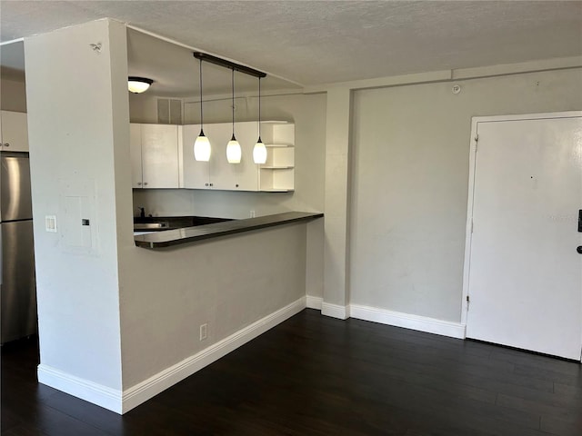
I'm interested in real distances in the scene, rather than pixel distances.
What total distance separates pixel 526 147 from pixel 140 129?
3995 mm

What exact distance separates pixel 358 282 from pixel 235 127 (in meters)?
2.18

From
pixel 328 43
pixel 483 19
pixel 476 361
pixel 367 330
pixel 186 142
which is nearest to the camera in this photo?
pixel 483 19

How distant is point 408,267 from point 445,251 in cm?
39

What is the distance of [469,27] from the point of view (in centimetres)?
255

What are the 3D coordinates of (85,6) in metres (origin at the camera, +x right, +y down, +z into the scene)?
(-1.10, -1.14, 2.24)

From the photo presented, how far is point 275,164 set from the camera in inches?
187

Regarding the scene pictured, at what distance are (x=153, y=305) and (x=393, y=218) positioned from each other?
2.45 m

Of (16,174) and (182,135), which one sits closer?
(16,174)

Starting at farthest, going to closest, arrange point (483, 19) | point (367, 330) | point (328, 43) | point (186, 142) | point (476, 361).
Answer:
point (186, 142) → point (367, 330) → point (476, 361) → point (328, 43) → point (483, 19)

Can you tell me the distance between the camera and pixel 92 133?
260 centimetres

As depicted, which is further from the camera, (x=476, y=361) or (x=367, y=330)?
(x=367, y=330)

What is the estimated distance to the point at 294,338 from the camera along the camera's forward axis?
154 inches

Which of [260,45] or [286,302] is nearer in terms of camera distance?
[260,45]

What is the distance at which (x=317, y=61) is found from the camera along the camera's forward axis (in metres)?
3.36

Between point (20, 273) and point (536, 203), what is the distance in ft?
14.9

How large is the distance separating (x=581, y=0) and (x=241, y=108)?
3.44m

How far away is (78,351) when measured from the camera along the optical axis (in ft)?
9.36

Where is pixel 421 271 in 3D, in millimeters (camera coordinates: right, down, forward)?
(1282, 523, 4098)

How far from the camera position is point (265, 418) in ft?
8.69

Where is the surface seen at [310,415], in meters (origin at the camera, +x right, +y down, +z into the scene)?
(0.13, 1.27, 2.68)

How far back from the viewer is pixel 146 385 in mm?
2832

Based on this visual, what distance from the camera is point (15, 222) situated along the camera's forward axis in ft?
12.0
